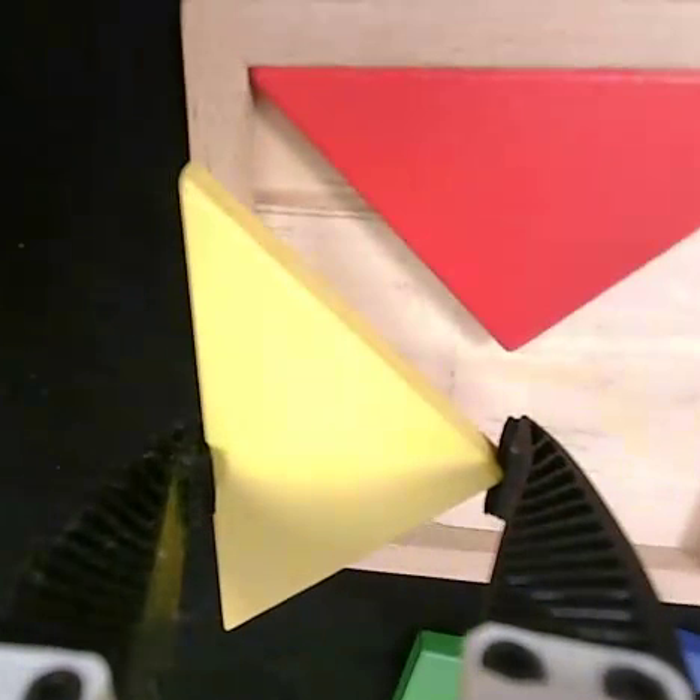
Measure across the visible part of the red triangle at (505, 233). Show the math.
Real size ≈ 5.3 cm
Edges: (504, 347), (508, 71)
Apparent size = sqrt((508 - 504)^2 + (347 - 71)^2) = 276 px
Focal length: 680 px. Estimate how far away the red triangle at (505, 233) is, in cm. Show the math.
Depth = focal length * real size / apparent size = 680 * 5.3 / 276 = 13.1 cm
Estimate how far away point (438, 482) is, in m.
0.113
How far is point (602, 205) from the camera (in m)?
0.126
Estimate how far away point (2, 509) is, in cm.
18.2
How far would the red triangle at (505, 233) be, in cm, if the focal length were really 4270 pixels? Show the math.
Depth = focal length * real size / apparent size = 4270 * 5.3 / 276 = 82.0 cm
